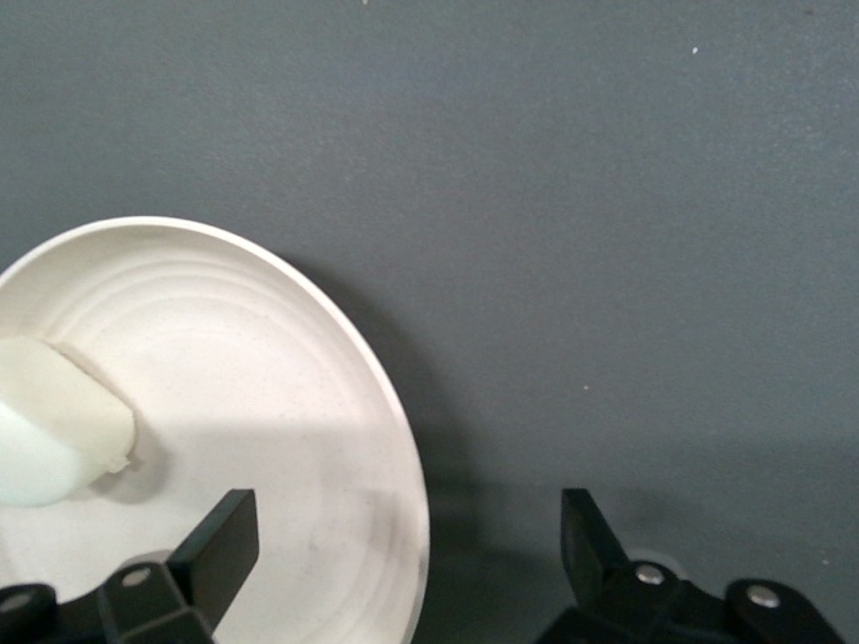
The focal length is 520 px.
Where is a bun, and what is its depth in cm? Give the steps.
Position in the image: (54, 423)
Opposite edges: (68, 360), (68, 495)
Size in pixels = 495 - 360 = 135 px
True size ≈ 4.8 cm
Distance from the camera = focal length * true size / size in pixels = 520 * 4.8 / 135 = 18.5 cm
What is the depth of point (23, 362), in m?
0.181
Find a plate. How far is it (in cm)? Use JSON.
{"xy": [269, 389], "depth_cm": 18.9}
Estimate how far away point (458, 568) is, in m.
0.188
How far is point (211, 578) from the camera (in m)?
0.123
